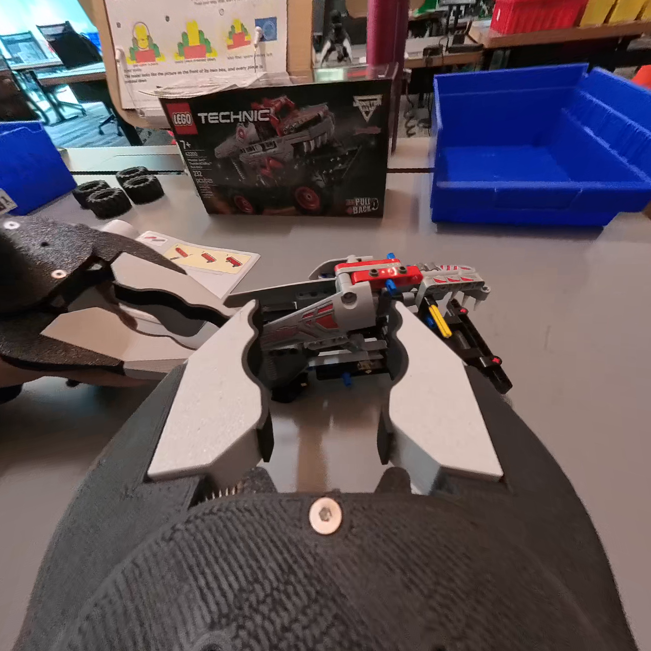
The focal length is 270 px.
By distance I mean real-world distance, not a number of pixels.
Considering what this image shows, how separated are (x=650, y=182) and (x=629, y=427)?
0.835 feet

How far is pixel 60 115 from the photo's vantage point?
4320mm

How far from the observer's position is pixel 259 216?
0.398m

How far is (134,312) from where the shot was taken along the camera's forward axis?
0.914 feet

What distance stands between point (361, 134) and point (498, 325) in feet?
0.796

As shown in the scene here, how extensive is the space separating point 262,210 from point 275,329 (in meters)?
0.300

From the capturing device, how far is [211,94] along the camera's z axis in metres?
0.285

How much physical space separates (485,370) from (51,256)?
0.870 feet

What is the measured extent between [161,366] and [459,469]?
15.3 centimetres

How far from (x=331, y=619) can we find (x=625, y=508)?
200 mm

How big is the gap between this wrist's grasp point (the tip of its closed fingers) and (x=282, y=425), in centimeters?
9.9

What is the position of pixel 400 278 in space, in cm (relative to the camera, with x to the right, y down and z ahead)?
(4.1, -2.6, 15.0)

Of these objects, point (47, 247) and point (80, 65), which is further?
point (80, 65)

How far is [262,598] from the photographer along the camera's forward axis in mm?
41

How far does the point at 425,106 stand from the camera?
7.455 ft

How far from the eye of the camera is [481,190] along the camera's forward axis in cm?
29.2

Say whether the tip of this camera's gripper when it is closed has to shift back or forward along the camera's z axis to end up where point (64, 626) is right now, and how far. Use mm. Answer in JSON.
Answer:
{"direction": "back", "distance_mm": 112}

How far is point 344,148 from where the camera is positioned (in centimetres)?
31.0

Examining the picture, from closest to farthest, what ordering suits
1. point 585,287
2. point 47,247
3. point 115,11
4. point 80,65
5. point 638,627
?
point 638,627
point 47,247
point 585,287
point 115,11
point 80,65

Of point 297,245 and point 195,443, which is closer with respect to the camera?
point 195,443

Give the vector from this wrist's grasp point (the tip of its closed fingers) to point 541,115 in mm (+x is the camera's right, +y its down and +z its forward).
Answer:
(350, -325, 289)

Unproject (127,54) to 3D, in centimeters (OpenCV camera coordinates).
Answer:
(-30.1, -41.2, 41.5)

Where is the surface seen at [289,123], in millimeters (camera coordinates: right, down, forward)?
(-40, -223, 303)

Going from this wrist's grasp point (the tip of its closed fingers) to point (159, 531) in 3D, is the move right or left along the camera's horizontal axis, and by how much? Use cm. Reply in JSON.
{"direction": "left", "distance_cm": 2.9}

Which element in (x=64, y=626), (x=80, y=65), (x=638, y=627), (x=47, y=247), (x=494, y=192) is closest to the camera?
(x=64, y=626)

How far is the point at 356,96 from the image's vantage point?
27.3 centimetres

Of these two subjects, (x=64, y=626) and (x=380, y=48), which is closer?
(x=64, y=626)
